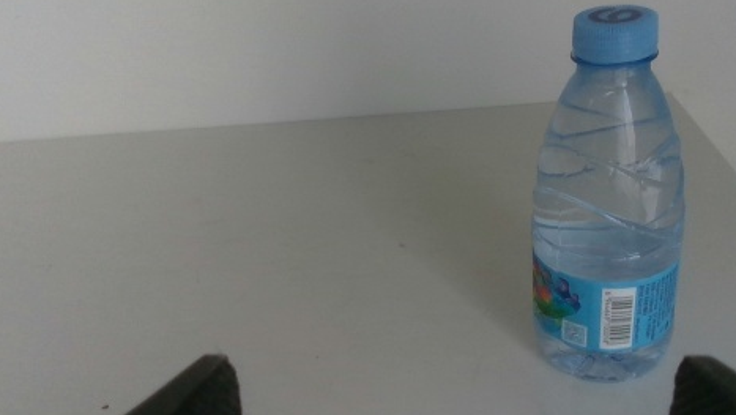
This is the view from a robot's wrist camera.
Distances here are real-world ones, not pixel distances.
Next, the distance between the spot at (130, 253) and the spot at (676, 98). 465 mm
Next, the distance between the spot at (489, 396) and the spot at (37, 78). 498 mm
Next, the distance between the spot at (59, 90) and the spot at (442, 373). 459 mm
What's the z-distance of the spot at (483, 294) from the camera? 406 mm
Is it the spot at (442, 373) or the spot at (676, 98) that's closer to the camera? The spot at (442, 373)
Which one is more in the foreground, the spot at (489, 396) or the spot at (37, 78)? The spot at (489, 396)
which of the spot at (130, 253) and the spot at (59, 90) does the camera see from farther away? The spot at (59, 90)
